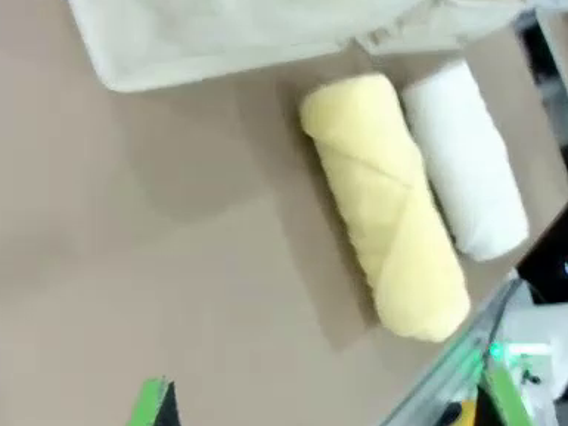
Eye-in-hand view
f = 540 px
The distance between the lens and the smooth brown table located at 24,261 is 272mm.
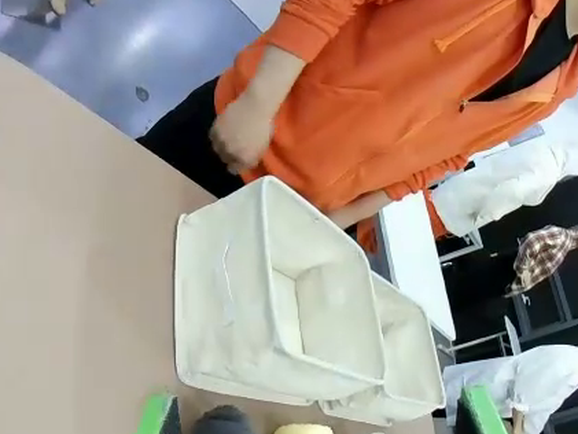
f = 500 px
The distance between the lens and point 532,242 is 2931mm.
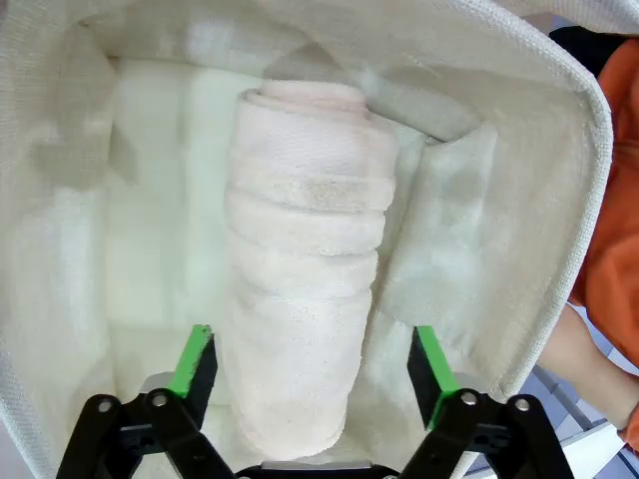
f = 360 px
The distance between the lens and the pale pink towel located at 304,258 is 148mm.
